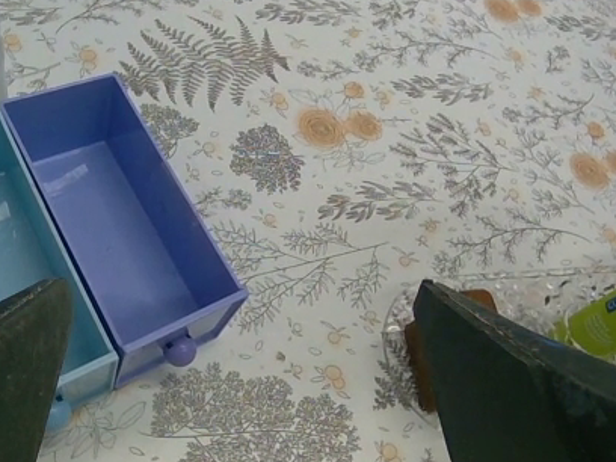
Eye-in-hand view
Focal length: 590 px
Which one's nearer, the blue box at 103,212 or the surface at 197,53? the blue box at 103,212
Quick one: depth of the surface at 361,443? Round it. about 15 in
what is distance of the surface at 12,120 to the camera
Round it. about 13 in
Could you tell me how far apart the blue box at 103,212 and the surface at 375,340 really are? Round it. about 8 in
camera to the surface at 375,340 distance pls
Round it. about 16 in
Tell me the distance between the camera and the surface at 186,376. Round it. about 14 in
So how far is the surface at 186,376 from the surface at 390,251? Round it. about 7 in
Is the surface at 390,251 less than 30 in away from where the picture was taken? yes
